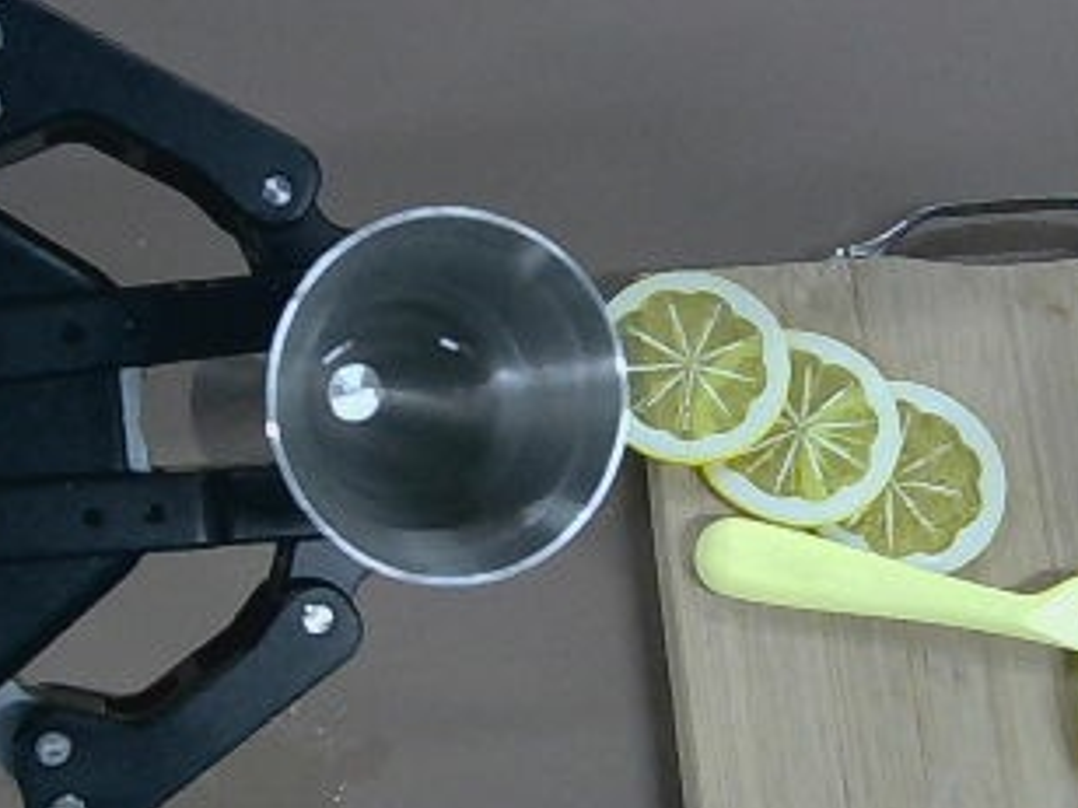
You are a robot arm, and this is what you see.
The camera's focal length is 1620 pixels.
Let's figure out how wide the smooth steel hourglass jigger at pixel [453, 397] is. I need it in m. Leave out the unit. 0.050
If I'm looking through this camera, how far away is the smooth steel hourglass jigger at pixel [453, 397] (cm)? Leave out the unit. 24.9
